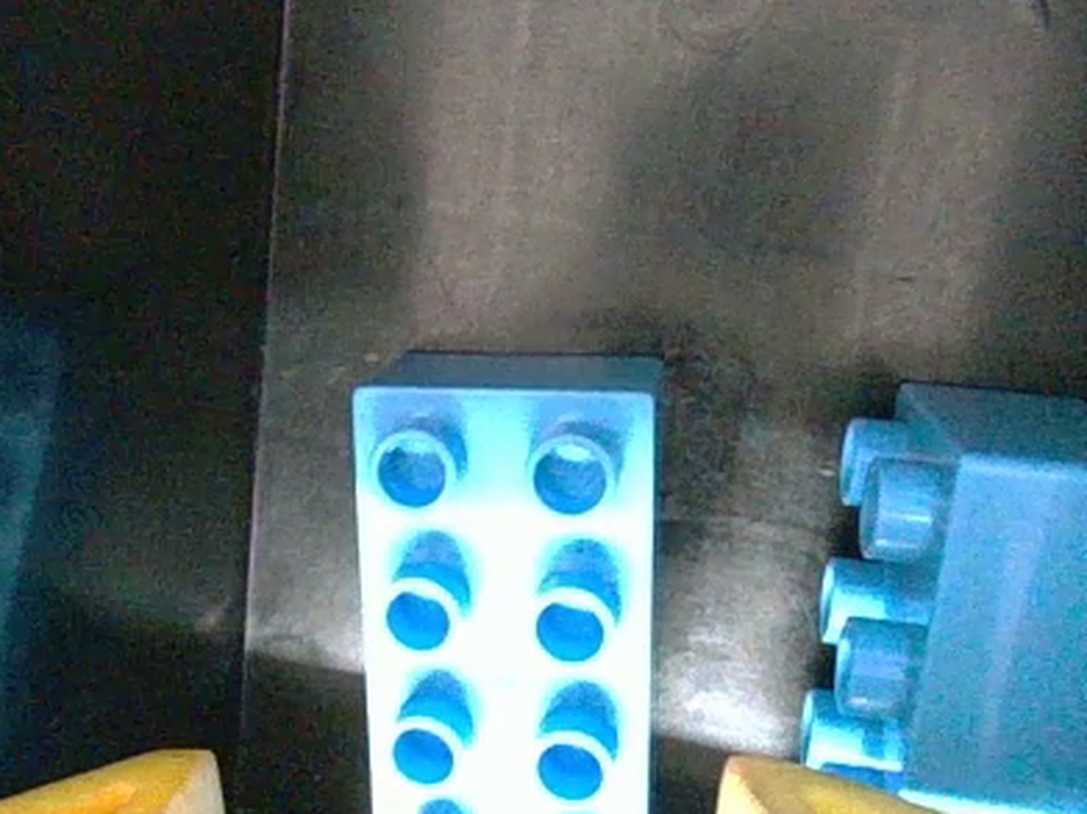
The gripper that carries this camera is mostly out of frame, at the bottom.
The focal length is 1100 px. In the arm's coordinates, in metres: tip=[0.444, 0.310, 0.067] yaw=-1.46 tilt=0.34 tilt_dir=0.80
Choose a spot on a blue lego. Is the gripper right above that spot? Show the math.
Blue lego: at (507, 470)
Spot straight below the gripper: (518, 689)
Error right in the picture ≈ -0.001 m
Error up in the picture ≈ 0.024 m
Picture right, in the arm's axes = (cos(yaw), sin(yaw)) = (cos(-1.46), sin(-1.46)) = (0.111, -0.994)
Picture up, in the arm's axes = (-sin(yaw), cos(yaw)) = (0.994, 0.111)
Move = error right · picture right + error up · picture up = -0.001 · (0.111, -0.994) + 0.024 · (0.994, 0.111) = (0.024, 0.004) m
New position = tip + move = (0.444, 0.310) + (0.024, 0.004) = (0.468, 0.314) m
Distance to move = √(0.024² + 0.004²) = 0.024 m
Lined up (within 0.02 m)? 0.024 ≥ 0.02, so no
